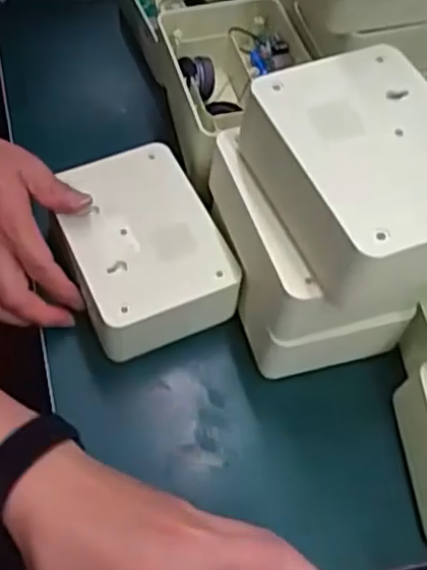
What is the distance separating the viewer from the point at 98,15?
2.148 feet

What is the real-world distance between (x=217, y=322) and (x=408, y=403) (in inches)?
5.46

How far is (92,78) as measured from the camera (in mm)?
630

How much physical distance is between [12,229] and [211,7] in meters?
0.254

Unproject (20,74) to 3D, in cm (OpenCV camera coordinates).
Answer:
(-18.8, -20.5, 61.9)

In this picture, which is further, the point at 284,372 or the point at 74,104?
the point at 74,104

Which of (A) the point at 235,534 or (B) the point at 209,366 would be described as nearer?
(A) the point at 235,534

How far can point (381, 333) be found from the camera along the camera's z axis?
462 millimetres

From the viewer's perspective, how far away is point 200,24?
543 mm

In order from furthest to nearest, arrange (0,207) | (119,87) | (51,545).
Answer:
(119,87) → (0,207) → (51,545)

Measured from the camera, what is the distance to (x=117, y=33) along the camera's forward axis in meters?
0.628

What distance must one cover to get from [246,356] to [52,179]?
0.190 metres

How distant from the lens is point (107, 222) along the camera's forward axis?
1.553ft

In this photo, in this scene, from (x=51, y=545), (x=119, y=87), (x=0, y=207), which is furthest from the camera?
(x=119, y=87)

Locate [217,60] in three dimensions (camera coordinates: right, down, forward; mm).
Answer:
(3, -189, 552)

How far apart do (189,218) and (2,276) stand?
0.139 m

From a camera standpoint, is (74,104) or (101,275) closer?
(101,275)

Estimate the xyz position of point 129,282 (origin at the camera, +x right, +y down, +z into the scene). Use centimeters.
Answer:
(-5.8, -0.2, 44.8)

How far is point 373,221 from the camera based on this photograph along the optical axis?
0.349m

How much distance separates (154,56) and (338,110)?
26.4cm

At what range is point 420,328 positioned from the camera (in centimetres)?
46.2

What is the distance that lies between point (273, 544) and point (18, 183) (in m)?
0.283

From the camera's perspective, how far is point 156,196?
48.4 cm
